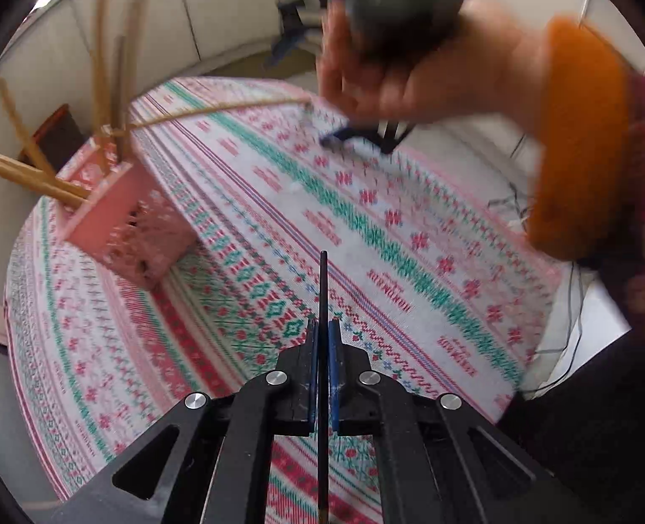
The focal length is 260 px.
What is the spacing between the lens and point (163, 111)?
0.285m

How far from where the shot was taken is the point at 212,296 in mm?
177

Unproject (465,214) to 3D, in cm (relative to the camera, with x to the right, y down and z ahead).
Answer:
(12.6, -4.2, 20.2)

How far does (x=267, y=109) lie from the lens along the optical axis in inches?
10.59

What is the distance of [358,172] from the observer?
0.222 m

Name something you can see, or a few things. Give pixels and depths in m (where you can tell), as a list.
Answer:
- pink perforated holder (128, 225): 0.128 m
- black chopstick (323, 284)
- desk (410, 225): 0.199 m
- orange cuff (578, 136)

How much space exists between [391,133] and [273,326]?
7.09 inches

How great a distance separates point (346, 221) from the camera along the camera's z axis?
0.660ft

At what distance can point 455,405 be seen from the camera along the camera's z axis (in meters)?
0.060

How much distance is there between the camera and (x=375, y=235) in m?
0.196

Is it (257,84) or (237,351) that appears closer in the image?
(237,351)

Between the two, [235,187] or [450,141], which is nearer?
[235,187]

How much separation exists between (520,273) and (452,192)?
0.097m

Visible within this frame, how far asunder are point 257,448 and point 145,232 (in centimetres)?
15.6

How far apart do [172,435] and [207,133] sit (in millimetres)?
301

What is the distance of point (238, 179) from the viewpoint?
22.1cm

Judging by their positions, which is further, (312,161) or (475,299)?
(312,161)

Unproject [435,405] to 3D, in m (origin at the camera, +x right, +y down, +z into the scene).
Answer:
(0.034, 0.043, 0.064)
